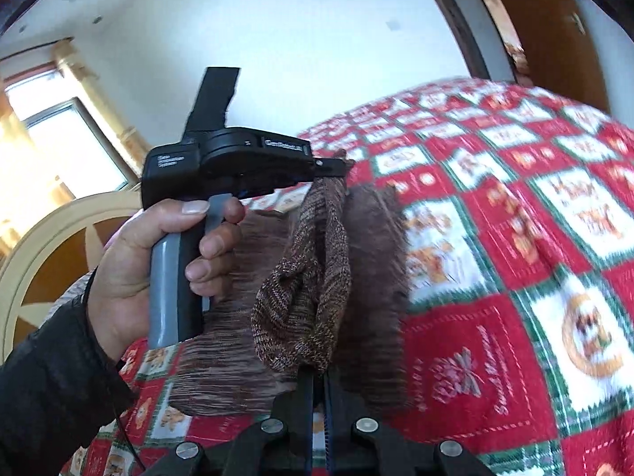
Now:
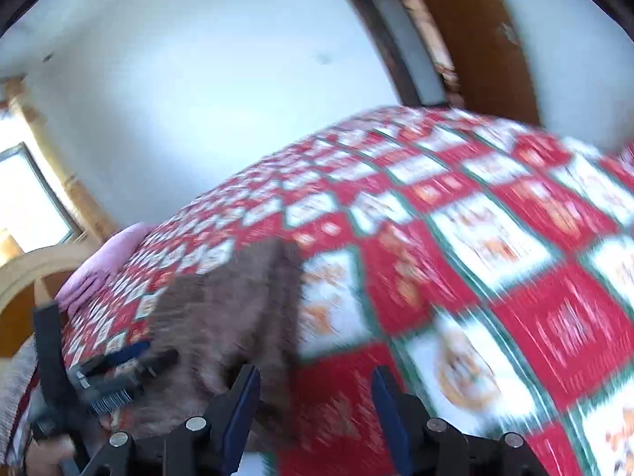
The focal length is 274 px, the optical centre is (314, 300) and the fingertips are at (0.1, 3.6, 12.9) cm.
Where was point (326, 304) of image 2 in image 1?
[436, 250]
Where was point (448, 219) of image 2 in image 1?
[550, 186]
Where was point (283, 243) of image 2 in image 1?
[376, 188]
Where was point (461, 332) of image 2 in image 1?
[584, 292]
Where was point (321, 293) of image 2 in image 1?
[429, 239]
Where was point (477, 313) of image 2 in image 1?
[592, 278]
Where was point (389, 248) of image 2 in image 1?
[496, 203]
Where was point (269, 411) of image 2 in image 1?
[377, 360]
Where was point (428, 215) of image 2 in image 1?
[530, 179]
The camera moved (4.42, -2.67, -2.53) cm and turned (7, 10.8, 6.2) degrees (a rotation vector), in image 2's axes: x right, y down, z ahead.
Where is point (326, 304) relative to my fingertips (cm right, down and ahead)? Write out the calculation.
Match in image 1: (436, 250)
Lens distortion: too large to triangulate
Depth: about 24.9 cm
Right of the camera = (x - centre x) * depth / focal length = (326 - 314) * 24.9 / 274 = 1.1 cm
Down from the camera = (y - centre y) * depth / focal length = (304 - 300) * 24.9 / 274 = 0.4 cm
Offset = (right, down, depth) - fingertips = (1.1, 0.4, 24.9) - (0.1, 3.6, 12.9) = (1.0, -3.2, 12.0) cm
If I closed now, would that point be between the fingertips? no
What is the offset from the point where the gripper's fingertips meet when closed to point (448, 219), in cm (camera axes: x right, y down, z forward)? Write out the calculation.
Match in image 1: (550, 186)
Lens distortion: too large to triangulate
Depth: about 25.8 cm
Right of the camera: about 14.2 cm
Down from the camera: about -8.6 cm
Offset = (right, down, depth) - fingertips = (14.2, -8.6, 25.8) - (0.1, 3.6, 12.9) = (14.1, -12.2, 12.9) cm
If I closed now, would that point be between the fingertips? no
